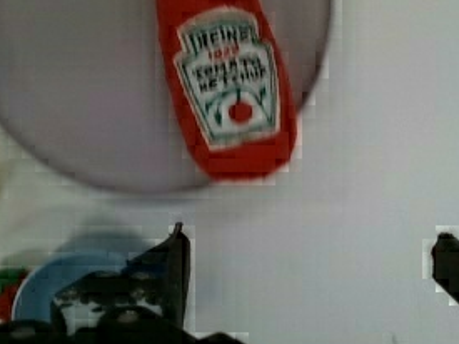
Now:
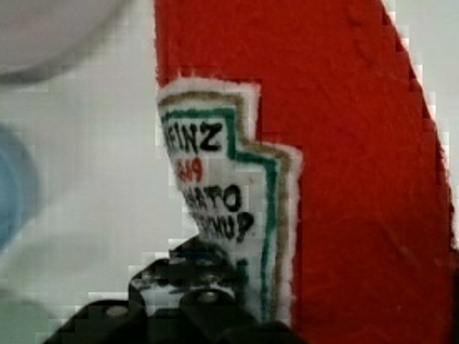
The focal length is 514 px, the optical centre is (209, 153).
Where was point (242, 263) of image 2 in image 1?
moved
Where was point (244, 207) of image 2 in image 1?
moved
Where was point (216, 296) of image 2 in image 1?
on the gripper
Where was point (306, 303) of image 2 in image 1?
moved
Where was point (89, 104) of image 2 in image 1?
out of view
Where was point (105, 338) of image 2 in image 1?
on the gripper
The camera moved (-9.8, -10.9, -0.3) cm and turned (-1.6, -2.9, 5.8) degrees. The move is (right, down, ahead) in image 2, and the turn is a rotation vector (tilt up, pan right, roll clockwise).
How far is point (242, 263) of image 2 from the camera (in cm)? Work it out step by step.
In image 1: it moved, so can't triangulate
Depth ≈ 12.5 cm
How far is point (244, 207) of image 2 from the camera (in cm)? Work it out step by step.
In image 1: it moved, so can't triangulate
Depth ≈ 12.5 cm
